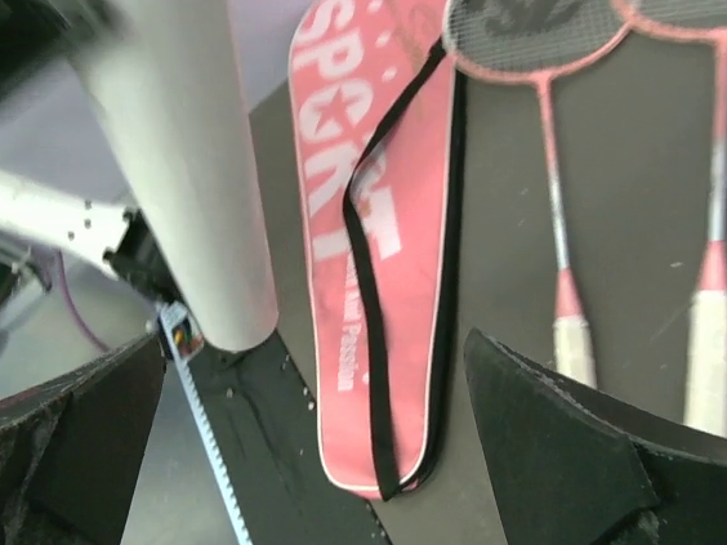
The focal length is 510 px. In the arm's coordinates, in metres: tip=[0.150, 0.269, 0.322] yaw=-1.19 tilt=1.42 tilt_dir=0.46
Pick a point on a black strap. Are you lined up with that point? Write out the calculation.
Black strap: at (383, 445)
Spot straight below the gripper: (499, 481)
Offset right in the image: about -0.084 m
Offset up in the image: about 0.032 m
Image right, in the arm's axes = (cos(yaw), sin(yaw)) = (cos(-1.19), sin(-1.19)) = (0.372, -0.928)
Image up, in the arm's axes = (-sin(yaw), cos(yaw)) = (0.928, 0.372)
Move = offset right * image right + offset up * image up = -0.084 * (0.372, -0.928) + 0.032 * (0.928, 0.372) = (-0.002, 0.090) m
Target = tip + move = (0.150, 0.269) + (-0.002, 0.090) = (0.148, 0.359) m
Length of the move = sqrt((-0.002)^2 + 0.090^2) = 0.090 m
Lined up (within 0.02 m)? 0.090 >= 0.02, so no
